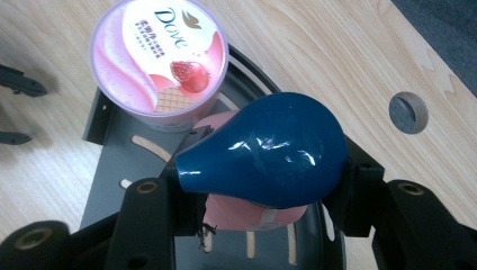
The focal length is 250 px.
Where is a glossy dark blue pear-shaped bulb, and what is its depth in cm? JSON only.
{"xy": [269, 160], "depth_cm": 7.2}
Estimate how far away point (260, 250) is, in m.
0.225
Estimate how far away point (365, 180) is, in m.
0.073
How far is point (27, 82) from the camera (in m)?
0.200
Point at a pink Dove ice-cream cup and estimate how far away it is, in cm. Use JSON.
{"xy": [160, 47], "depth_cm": 17.1}
